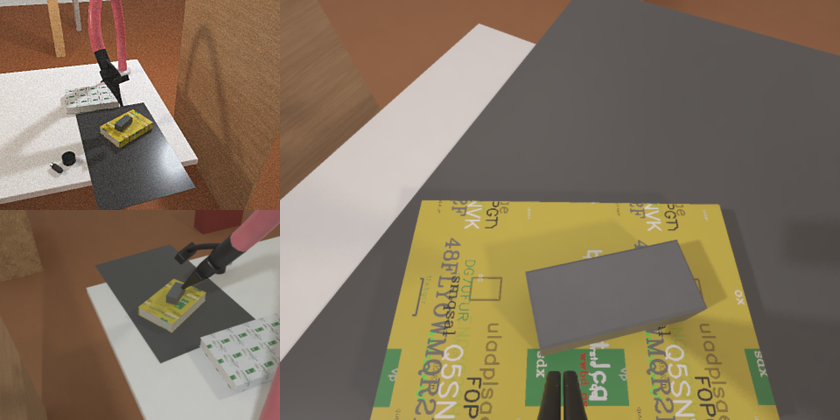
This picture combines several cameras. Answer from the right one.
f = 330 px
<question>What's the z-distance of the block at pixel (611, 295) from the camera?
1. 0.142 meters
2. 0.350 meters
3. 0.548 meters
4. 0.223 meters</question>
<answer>1</answer>
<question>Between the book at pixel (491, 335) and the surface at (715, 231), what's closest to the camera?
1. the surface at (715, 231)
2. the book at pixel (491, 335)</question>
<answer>2</answer>
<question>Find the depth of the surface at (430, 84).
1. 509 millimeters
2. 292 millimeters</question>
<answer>2</answer>
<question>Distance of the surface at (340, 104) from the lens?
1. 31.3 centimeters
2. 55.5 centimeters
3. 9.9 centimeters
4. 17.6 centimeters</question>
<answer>2</answer>
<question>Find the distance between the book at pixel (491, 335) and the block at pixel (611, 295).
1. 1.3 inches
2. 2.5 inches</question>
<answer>2</answer>
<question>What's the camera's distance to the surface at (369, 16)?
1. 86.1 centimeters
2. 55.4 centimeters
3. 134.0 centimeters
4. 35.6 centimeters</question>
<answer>3</answer>
